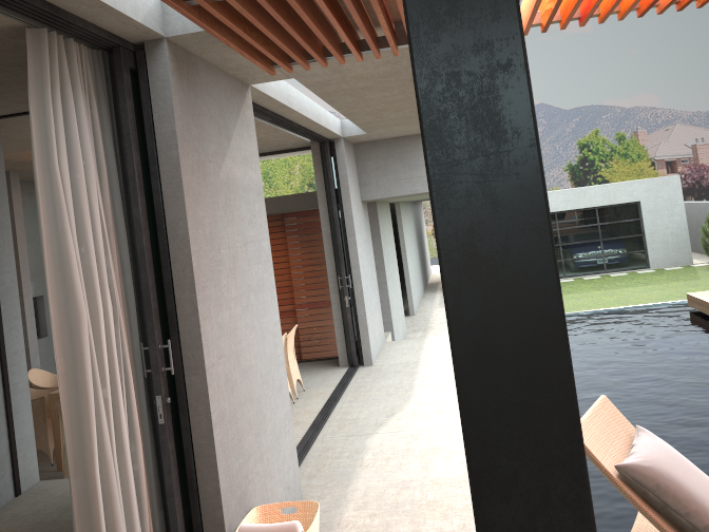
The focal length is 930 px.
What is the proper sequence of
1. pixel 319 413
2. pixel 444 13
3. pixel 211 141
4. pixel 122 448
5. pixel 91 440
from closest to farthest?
pixel 444 13, pixel 91 440, pixel 122 448, pixel 211 141, pixel 319 413

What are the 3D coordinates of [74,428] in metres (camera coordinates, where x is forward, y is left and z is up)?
(4.51, 1.35, -0.78)

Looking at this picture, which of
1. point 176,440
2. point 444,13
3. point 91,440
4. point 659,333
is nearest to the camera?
point 444,13

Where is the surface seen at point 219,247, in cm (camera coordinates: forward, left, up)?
(581, 84, 12)

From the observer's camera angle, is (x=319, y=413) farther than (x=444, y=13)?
Yes

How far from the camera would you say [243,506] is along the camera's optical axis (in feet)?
18.6

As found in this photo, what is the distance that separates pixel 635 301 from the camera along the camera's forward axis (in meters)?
22.0

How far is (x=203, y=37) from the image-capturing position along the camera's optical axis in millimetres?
5259

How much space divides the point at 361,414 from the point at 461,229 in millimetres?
9447

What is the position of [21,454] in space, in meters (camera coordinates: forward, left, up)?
(7.43, 2.64, -1.49)

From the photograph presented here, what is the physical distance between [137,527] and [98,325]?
1.06 m

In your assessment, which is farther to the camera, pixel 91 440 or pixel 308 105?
pixel 308 105

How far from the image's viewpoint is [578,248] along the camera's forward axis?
1183 inches

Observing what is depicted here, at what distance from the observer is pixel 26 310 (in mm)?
11776

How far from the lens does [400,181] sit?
14.7 m

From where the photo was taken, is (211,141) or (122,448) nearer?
(122,448)

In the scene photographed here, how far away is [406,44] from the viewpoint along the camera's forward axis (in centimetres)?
557

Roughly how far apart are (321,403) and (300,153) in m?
5.56

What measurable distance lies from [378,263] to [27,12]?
45.0 ft

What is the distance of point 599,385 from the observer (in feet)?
34.0

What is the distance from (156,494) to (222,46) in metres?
2.64

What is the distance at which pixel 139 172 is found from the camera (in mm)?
5065

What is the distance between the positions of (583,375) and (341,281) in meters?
3.82
